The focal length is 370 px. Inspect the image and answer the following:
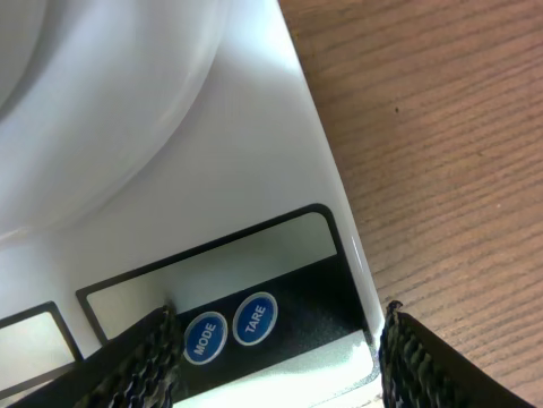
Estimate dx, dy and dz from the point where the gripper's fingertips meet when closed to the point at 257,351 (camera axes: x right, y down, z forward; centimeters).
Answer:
(-0.6, 0.6, 0.4)

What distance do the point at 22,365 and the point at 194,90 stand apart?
0.080m

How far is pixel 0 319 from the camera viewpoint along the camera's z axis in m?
0.091

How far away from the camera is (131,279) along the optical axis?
93mm

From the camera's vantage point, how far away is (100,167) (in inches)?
3.36

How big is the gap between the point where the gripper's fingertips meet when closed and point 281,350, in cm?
0.8

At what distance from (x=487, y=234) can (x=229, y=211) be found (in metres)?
0.089

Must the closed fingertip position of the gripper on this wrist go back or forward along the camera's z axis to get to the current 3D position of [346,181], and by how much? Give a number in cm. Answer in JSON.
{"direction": "forward", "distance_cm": 2.2}

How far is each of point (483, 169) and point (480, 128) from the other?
14 millimetres

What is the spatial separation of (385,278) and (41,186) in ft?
0.328

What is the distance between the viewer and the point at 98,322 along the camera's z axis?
9.4 cm

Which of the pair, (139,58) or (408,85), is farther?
(408,85)

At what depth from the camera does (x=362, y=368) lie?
0.340 feet

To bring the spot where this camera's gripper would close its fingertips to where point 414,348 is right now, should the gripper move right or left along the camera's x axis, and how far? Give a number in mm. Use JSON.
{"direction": "right", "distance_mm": 30}

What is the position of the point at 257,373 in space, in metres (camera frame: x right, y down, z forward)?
(-0.004, 0.046, 0.100)

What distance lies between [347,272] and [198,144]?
52 mm

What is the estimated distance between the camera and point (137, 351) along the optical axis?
0.246 ft

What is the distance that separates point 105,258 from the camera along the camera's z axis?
9.2 cm

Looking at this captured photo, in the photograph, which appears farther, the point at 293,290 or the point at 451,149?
the point at 451,149

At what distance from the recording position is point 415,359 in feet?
0.264

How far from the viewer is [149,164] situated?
0.091 meters

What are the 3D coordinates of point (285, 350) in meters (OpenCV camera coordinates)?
(0.004, 0.040, 0.100)

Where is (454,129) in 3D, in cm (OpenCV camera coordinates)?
(6.1, -2.5, 12.0)

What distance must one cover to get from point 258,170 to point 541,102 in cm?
10.4
